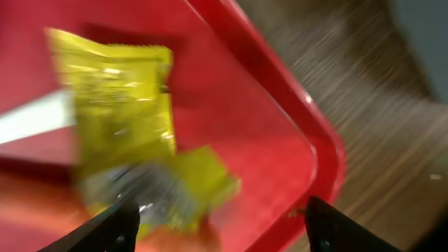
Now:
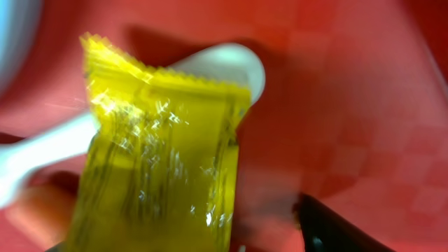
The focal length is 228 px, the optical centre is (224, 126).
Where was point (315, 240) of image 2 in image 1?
on the gripper
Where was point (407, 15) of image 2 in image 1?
[202, 17]
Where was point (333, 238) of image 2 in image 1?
on the gripper
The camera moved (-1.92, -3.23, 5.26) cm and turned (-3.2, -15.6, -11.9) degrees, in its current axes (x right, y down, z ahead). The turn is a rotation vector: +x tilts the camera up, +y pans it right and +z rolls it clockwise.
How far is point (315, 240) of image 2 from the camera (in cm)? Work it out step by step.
Same point in image 1: it moves with the camera, so can't triangulate
Estimated depth: about 8.2 cm
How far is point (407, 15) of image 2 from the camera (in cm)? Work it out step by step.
Same point in image 1: (202, 17)
Lens distortion: small
Without the rotation = (202, 17) rotated by (3.2, 15.6, 11.9) degrees = (290, 2)
Disparity in x = 290 - 407 = -117 px
Pixels from centre = 290 - 224 = 66 px
Depth = (focal length * move right - pixels from centre * move ahead) / disparity = (228 * (-1.92) - 66 * 5.26) / (-117) = (-437.76 - 347.16) / (-117) = -784.92 / (-117) = 6.7 cm
